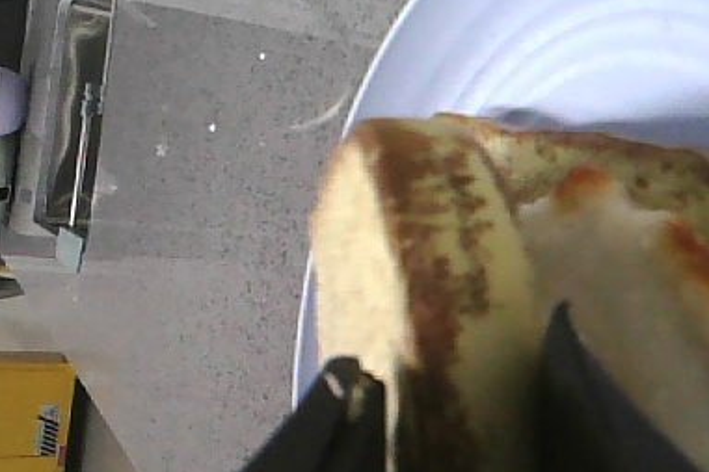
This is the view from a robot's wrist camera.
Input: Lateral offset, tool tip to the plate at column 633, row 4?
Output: right: 3.8 cm
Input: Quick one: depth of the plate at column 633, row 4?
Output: 19.8 cm
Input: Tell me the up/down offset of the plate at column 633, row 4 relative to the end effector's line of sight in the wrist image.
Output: up: 3.5 cm
